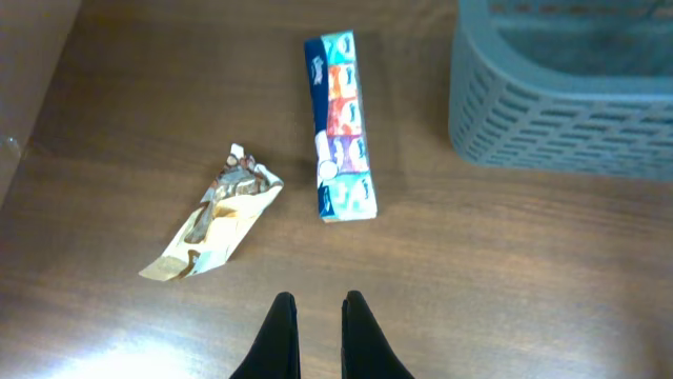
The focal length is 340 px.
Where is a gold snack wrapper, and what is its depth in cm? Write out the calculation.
Location: (244, 190)
Edges: (175, 279), (259, 165)
Apparent size = sqrt((259 - 175)**2 + (279 - 165)**2) = 142 px
Real size ~ 18.3 cm
Depth = focal length * real size / apparent size = 340 * 18.3 / 142 = 43.8 cm
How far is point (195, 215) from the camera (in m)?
0.485
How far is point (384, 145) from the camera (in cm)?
50.2
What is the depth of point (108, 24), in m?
0.614
